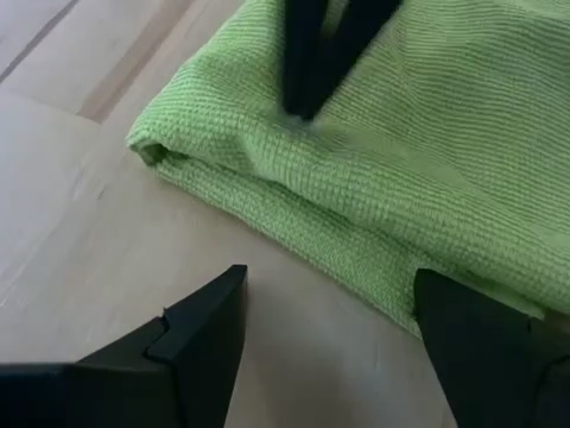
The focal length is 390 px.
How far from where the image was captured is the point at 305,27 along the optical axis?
86 mm

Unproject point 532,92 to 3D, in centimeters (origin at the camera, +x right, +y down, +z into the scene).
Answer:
(7.9, -3.9, 12.0)

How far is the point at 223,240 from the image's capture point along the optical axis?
0.11 meters

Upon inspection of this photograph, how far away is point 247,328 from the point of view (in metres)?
0.10

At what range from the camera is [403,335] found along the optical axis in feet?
0.33

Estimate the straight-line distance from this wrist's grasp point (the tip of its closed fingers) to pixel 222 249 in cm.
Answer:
3.3

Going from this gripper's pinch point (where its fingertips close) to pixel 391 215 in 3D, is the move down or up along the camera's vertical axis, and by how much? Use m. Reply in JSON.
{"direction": "up", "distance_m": 0.020}

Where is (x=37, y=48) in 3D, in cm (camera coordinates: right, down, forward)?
(-8.7, -5.8, 13.7)

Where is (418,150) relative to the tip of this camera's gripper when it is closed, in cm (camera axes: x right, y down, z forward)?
(2.6, -3.9, 0.4)

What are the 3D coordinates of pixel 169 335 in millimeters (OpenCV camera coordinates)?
(-20, 21, 68)

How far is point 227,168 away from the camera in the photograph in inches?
4.51

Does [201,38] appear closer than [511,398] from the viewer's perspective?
No

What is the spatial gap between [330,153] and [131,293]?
0.07 m

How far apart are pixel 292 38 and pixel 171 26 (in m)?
0.07

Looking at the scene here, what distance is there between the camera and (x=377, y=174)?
0.330ft

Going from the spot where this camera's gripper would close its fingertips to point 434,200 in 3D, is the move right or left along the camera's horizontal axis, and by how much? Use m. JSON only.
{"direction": "right", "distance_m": 0.025}

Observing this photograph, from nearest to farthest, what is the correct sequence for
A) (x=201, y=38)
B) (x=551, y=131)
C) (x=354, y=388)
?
1. (x=354, y=388)
2. (x=551, y=131)
3. (x=201, y=38)

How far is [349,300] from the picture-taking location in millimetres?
104

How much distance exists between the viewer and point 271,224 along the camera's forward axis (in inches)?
4.34

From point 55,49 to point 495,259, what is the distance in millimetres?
157

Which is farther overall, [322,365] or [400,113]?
[400,113]

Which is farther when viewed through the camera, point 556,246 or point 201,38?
point 201,38

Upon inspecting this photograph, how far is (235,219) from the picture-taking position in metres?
0.11

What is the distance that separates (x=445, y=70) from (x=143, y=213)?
10.5 centimetres

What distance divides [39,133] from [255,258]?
8.0 cm

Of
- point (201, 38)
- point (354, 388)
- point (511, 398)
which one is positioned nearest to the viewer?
point (511, 398)
